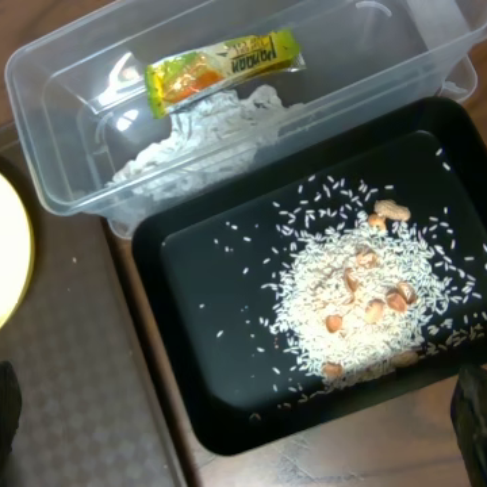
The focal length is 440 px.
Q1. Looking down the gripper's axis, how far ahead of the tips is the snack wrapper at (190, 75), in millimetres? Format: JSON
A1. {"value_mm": 319}

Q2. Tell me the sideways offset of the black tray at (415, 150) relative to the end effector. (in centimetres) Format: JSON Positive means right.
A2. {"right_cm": 15.0}

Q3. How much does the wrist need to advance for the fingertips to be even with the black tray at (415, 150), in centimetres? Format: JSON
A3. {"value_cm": 28.5}

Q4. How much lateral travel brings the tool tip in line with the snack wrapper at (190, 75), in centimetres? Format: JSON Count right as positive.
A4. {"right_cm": -3.6}

